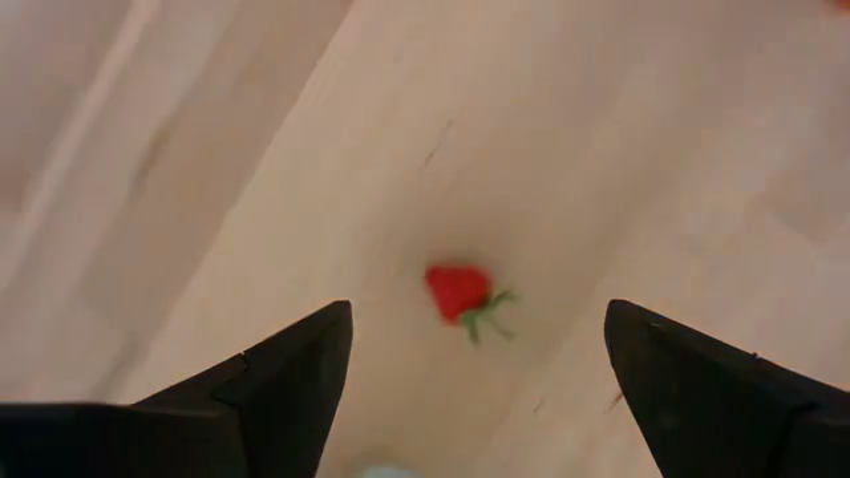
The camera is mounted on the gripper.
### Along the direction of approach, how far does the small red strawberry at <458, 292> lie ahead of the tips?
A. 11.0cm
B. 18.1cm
A

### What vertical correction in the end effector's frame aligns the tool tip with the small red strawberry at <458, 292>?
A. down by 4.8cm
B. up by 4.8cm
A

